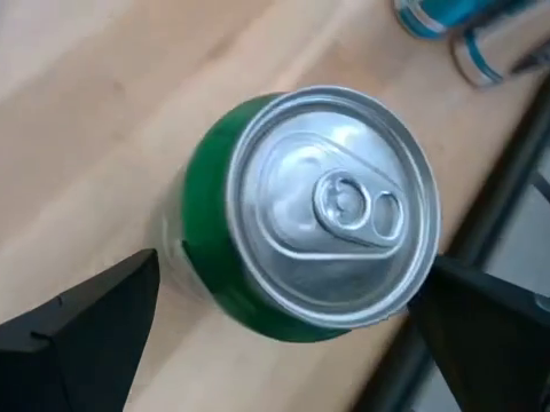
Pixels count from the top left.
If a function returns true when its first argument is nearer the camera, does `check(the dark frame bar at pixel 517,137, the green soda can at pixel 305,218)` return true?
no
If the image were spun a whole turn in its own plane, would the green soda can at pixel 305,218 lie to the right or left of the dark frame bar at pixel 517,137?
left
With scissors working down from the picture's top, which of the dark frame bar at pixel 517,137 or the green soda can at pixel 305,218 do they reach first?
the dark frame bar
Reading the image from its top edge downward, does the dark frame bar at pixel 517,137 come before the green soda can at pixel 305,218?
yes
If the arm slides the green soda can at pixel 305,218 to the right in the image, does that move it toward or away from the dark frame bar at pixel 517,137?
toward
